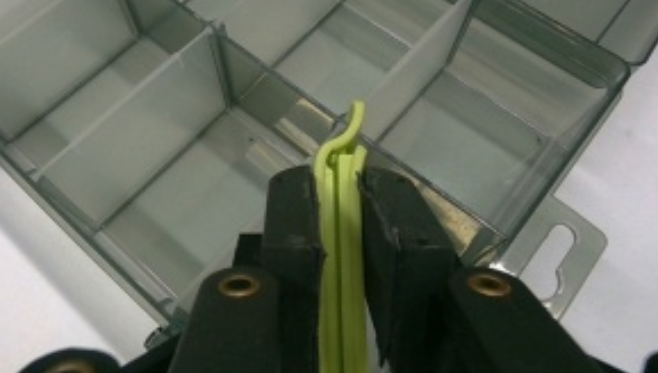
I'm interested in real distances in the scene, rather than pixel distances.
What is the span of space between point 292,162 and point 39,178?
0.252ft

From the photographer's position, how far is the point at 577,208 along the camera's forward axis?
16.5 cm

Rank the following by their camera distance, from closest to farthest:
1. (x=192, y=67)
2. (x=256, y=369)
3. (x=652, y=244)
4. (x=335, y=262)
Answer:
(x=256, y=369), (x=335, y=262), (x=192, y=67), (x=652, y=244)

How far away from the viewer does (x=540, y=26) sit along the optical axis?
14.3cm

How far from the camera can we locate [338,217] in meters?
0.091

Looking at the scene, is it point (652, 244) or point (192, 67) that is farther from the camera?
point (652, 244)

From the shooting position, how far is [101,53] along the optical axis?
0.564ft

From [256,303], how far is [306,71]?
0.425 feet

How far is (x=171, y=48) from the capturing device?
0.563 feet

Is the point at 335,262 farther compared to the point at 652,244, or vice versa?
the point at 652,244

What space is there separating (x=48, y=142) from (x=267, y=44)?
8.3 cm

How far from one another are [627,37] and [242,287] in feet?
0.612

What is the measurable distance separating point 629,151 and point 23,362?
204 millimetres

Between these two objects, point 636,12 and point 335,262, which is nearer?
point 335,262

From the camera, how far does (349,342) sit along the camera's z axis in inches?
3.31

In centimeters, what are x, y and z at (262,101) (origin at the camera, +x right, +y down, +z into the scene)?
(-2.0, -2.6, 15.1)

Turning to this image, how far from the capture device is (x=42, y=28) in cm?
14.5

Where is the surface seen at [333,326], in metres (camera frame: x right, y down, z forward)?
(0.001, 0.024, 0.086)

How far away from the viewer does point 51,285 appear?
14.6 cm

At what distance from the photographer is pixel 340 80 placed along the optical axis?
0.179 m

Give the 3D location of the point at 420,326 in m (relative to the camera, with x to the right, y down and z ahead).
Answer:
(0.013, 0.021, 0.075)

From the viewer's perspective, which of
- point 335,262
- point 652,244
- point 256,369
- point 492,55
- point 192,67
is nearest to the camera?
point 256,369
